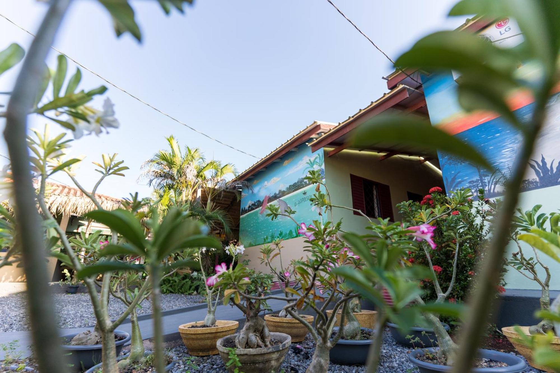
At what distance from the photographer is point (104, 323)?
0.54 metres

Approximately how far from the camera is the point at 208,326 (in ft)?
9.66

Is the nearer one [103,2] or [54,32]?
[54,32]

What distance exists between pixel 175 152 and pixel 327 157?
14.1 ft

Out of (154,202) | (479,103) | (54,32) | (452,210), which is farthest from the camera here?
(452,210)

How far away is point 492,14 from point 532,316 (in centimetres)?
344

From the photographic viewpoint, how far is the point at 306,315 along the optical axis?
11.8ft

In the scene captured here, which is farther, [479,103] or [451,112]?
[451,112]

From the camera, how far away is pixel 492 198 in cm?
340

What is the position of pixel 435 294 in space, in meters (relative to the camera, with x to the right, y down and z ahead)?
(1.71, 1.18, 3.23)

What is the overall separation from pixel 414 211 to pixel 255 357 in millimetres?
2089

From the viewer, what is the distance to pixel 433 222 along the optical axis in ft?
10.1

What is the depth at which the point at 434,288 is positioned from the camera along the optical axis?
10.4ft

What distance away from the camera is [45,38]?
10.0 inches

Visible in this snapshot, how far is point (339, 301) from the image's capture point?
126 cm

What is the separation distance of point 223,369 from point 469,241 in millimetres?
2661

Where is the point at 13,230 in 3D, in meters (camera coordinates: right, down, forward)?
(-0.53, 0.09, 0.59)

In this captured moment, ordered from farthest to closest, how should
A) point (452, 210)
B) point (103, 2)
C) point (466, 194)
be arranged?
point (452, 210) > point (466, 194) > point (103, 2)

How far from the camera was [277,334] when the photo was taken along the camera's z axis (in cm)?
250

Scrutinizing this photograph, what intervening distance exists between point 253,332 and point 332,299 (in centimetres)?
109

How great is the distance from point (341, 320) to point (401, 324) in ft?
4.24

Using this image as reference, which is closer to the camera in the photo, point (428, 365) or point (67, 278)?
point (428, 365)

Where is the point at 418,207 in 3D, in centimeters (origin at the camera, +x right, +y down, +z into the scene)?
(154, 23, 328)
